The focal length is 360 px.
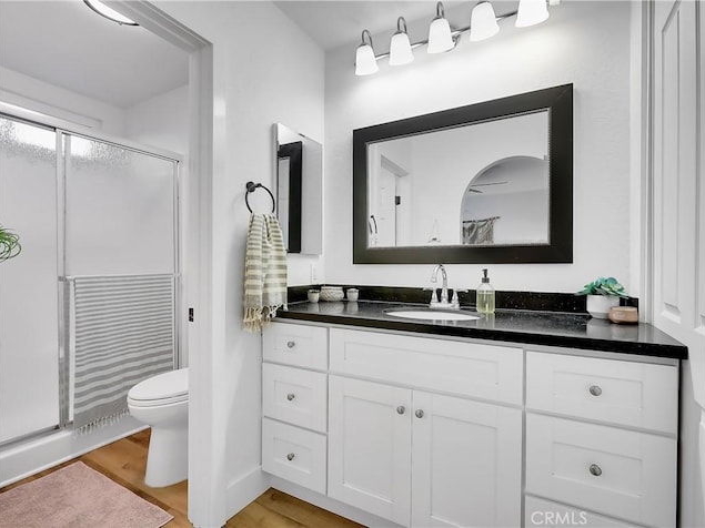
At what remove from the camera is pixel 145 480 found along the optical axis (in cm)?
184

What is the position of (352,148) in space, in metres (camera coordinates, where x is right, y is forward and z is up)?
(0.00, 2.17, 0.69)

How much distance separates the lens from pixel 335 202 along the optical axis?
7.32 ft

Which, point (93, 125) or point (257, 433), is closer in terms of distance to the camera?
point (257, 433)

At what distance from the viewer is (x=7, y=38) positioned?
2.19 meters

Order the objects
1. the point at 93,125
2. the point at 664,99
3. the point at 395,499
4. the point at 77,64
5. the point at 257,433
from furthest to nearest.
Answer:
1. the point at 93,125
2. the point at 77,64
3. the point at 257,433
4. the point at 395,499
5. the point at 664,99

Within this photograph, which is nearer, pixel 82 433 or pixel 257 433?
pixel 257 433

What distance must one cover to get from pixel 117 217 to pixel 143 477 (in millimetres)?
1599

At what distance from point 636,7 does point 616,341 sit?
135cm

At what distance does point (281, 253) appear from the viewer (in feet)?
5.77

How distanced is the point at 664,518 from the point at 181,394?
1.92m

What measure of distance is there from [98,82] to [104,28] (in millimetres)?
828

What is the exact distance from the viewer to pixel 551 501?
3.73ft

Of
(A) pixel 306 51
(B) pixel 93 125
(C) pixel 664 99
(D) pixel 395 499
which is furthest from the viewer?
(B) pixel 93 125

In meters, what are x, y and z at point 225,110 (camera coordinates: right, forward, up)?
(-0.55, 1.58, 0.67)

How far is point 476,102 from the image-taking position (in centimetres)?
182

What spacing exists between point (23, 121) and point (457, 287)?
99.9 inches

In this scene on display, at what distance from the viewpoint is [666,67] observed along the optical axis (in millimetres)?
1160

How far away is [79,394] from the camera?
217cm

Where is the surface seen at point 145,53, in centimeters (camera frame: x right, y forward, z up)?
(-135, 239, 138)

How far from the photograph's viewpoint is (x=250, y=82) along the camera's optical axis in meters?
1.73

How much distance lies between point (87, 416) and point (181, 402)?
836 mm

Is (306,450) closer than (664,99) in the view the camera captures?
No
